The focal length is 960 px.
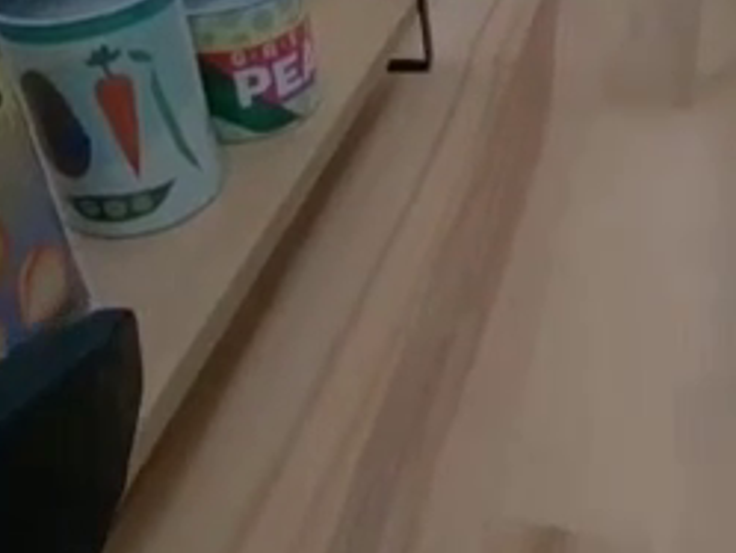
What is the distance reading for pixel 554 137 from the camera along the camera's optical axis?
17.52 inches

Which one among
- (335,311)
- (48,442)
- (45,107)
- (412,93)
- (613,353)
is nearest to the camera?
(48,442)

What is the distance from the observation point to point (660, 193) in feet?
1.318

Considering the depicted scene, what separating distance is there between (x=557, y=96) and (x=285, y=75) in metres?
0.160

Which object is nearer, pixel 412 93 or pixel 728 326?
pixel 728 326

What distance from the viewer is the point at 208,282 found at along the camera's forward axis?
1.052 feet

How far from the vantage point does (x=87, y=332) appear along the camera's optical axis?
0.099 metres

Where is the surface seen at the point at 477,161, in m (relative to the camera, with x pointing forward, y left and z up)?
(0.437, -0.050, 0.054)

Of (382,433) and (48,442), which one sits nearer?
(48,442)

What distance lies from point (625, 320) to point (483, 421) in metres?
0.069

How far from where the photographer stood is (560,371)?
1.084 ft

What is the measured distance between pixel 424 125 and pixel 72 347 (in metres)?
0.387

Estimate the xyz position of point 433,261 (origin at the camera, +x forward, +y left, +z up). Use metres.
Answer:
(0.385, -0.026, 0.007)

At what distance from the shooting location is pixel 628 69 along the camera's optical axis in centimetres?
48.7

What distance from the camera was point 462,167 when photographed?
43.6cm

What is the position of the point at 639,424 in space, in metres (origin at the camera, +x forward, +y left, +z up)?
(0.309, -0.087, -0.047)

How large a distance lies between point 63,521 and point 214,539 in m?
0.216

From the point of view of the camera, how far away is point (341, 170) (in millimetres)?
446

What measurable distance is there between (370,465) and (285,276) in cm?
10.5

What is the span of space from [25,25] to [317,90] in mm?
152

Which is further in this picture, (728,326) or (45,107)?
(728,326)

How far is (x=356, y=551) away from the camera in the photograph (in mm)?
287

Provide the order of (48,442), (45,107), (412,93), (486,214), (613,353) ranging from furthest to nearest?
(412,93), (486,214), (613,353), (45,107), (48,442)
